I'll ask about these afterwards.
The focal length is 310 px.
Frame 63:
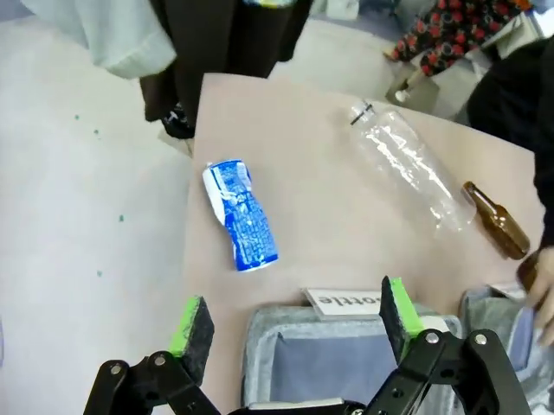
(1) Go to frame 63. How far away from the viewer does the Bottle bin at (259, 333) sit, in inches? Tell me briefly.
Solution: About 12.1 inches.
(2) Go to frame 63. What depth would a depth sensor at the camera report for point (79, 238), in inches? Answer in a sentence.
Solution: It's roughly 43.4 inches from the lens.
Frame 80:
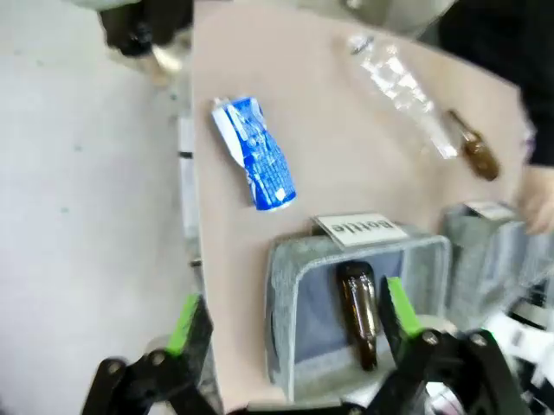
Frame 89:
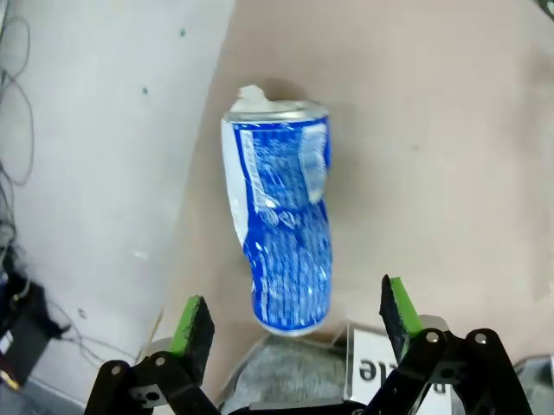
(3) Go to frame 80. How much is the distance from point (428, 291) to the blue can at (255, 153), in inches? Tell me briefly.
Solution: Around 14.6 inches.
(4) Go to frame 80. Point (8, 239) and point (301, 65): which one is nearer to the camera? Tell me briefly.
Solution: Should be point (301, 65).
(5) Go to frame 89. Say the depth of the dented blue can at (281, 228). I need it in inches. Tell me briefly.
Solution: Estimated at 6.0 inches.
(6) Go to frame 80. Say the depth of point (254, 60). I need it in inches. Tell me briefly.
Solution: About 14.5 inches.
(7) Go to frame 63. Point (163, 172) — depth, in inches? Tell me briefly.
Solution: About 48.2 inches.
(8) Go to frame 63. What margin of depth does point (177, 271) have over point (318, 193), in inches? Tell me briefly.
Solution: About 29.7 inches.
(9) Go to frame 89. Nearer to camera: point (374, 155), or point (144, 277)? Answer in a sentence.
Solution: Point (374, 155) is closer.
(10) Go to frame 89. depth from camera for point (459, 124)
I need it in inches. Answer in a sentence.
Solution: I'd say 7.0 inches.
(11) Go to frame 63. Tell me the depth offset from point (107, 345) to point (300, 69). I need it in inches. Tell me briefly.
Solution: Just about 18.3 inches.
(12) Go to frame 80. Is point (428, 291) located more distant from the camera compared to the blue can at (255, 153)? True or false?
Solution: True
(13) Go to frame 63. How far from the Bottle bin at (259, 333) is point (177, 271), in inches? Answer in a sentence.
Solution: I'd say 37.4 inches.
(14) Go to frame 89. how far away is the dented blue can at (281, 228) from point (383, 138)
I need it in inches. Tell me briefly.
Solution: Approximately 3.5 inches.
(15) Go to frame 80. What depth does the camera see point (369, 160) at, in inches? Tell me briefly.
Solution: Close to 17.9 inches.
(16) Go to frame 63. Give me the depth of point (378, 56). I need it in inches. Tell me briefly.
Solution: Maybe 65.7 inches.
